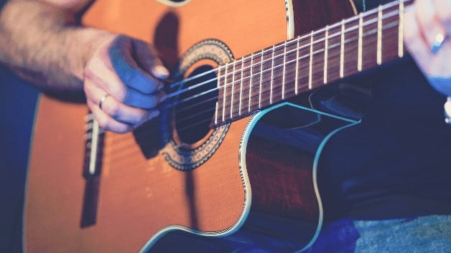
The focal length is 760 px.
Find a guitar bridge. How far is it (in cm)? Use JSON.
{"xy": [91, 170], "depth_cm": 111.7}
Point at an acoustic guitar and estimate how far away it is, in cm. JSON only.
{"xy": [228, 110], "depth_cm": 93.0}
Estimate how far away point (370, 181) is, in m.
0.99
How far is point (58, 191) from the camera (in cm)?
116.2
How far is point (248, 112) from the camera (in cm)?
89.9
